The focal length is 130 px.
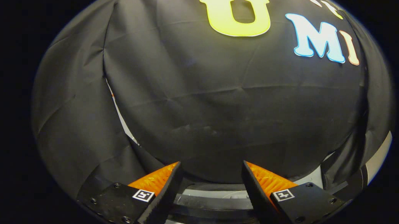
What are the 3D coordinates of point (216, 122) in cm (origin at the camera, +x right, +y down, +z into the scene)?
(7.8, 5.5, 57.0)

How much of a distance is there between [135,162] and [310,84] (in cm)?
100.0

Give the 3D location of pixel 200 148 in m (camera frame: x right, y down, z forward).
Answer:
(0.003, 0.215, 0.621)

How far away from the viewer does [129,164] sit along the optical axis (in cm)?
50.9

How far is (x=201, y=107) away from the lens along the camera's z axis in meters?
0.548

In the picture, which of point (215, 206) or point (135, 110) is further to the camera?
point (135, 110)

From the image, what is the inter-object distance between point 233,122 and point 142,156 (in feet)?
1.678

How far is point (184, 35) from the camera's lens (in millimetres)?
426

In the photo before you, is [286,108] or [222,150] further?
[222,150]

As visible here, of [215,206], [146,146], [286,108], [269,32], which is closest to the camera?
[215,206]

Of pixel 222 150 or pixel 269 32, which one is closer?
pixel 269 32

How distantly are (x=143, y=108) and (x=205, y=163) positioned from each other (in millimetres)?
477

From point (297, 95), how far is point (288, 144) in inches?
12.98

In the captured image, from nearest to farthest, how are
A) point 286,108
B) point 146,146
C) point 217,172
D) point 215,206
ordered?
1. point 215,206
2. point 286,108
3. point 146,146
4. point 217,172

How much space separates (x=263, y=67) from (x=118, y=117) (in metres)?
0.696

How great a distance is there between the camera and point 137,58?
0.434 metres

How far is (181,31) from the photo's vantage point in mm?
418

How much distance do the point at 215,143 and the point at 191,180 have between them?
17.00 inches

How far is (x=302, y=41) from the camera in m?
0.345

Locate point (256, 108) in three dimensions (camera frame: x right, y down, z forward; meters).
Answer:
(0.261, -0.021, 0.531)

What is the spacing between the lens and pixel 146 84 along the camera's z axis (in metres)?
0.485

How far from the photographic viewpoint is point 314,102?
45.3cm

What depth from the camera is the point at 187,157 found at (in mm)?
645
